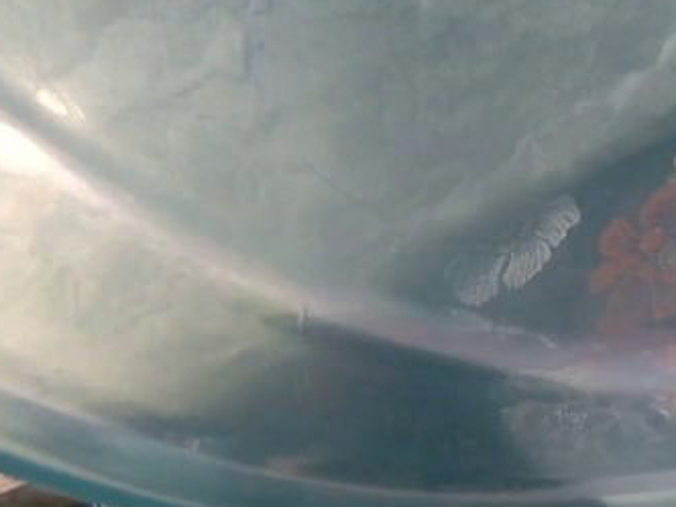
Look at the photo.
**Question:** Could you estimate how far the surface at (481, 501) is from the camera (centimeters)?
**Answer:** I'd estimate 8.1cm.

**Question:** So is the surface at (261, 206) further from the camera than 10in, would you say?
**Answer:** no

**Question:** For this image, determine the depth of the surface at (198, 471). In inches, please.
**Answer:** Maybe 6.0in.

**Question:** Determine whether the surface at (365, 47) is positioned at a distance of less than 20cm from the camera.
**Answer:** yes

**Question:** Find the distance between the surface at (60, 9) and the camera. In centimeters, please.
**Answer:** Around 11.0cm.

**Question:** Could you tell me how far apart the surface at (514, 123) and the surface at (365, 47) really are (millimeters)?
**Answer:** 28mm or so.

